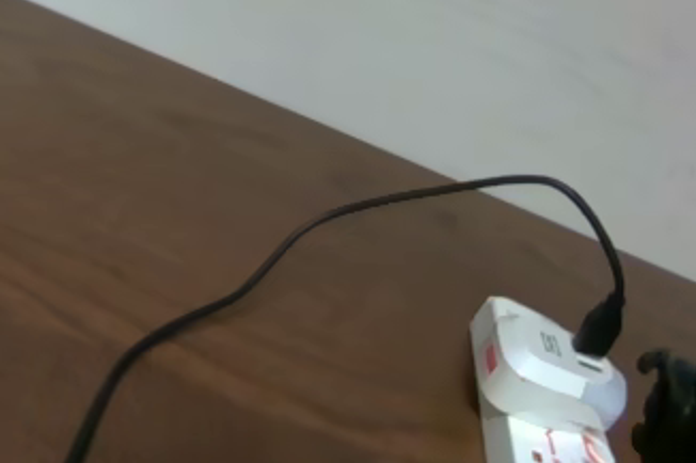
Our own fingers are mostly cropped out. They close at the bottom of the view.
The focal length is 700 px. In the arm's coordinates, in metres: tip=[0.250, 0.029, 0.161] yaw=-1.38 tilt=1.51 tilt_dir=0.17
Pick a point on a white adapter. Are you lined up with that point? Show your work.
White adapter: pixel (554, 391)
Where the gripper would land, going straight down: below the picture
Error right in the picture ≈ 0.176 m
Error up in the picture ≈ 0.179 m
Picture right, in the arm's axes = (cos(yaw), sin(yaw)) = (cos(-1.38), sin(-1.38)) = (0.190, -0.982)
Picture up, in the arm's axes = (-sin(yaw), cos(yaw)) = (0.982, 0.190)
Move = error right × picture right + error up × picture up = 0.176 × (0.190, -0.982) + 0.179 × (0.982, 0.190) = (0.209, -0.139) m
New position = tip + move = (0.250, 0.029) + (0.209, -0.139) = (0.459, -0.110) m
Distance to move = √(0.209² + (-0.139)²) = 0.251 m
Lined up (within 0.02 m)? 0.251 ≥ 0.02, so no
